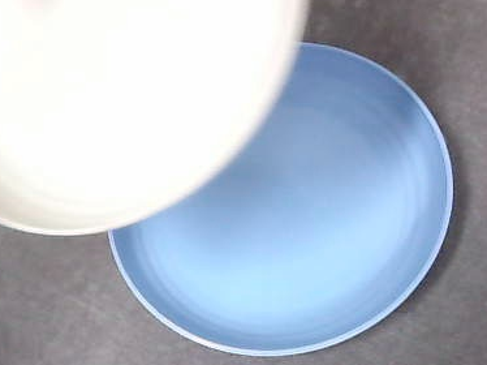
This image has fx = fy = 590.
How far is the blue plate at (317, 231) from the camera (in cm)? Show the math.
Actual size ≈ 18.9 cm
Edge pixels: (187, 335), (422, 104)
Size in pixels = √((422 − 187)² + (335 − 104)²) = 330 px
Depth = focal length × actual size ÷ size in pixels = 590 × 18.9 ÷ 330 = 33.8 cm
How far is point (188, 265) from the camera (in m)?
0.36
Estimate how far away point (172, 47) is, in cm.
28.1
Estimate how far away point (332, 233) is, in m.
0.35
